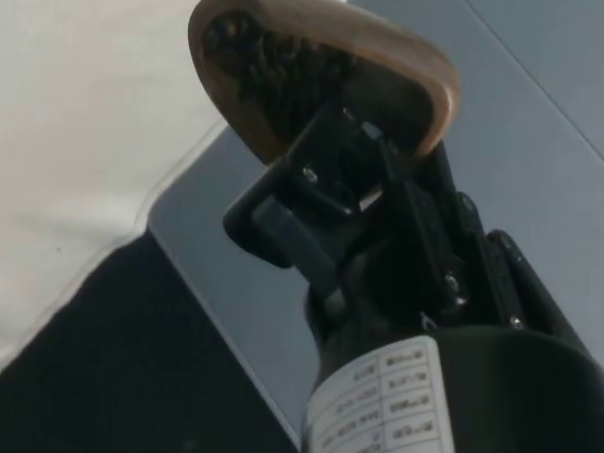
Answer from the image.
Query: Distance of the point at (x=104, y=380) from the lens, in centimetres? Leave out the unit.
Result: 120.5
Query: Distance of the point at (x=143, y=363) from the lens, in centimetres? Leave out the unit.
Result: 127.2
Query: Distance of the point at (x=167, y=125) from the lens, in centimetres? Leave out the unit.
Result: 56.4
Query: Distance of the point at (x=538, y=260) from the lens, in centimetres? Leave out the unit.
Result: 108.4
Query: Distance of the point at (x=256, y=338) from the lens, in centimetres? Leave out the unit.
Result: 137.8
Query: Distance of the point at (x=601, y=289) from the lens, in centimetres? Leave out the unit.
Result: 104.0
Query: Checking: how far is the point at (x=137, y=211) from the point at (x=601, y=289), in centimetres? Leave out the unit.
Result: 74.9
